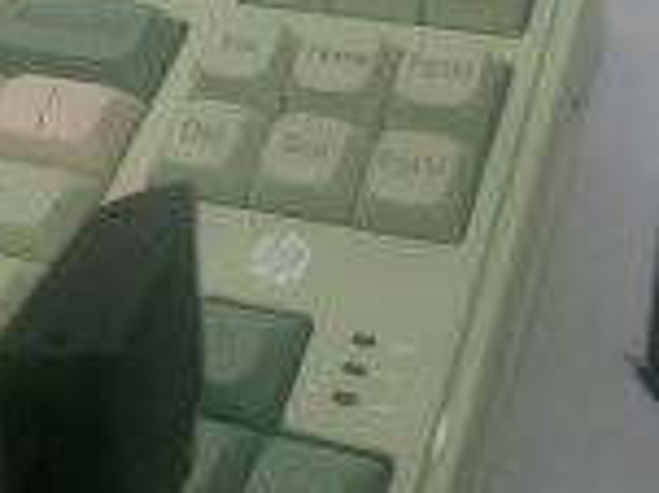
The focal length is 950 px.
Give me the range from the camera to pixel (517, 263). A rough figure will do. 16 cm
What's the distance to pixel (377, 298) from the camera position? A rough figure will do. 15 cm
Along the viewing direction, how far away is pixel (517, 421)? A rough figure will do. 16 cm
How far away from the viewer does pixel (277, 325) sit? A rough figure will do. 15 cm
Which has the larger distance to the camera, pixel (124, 163) or pixel (111, 325)? Pixel (124, 163)
How far is pixel (229, 215) from me, looking through this camera? A rough figure will do. 16 cm
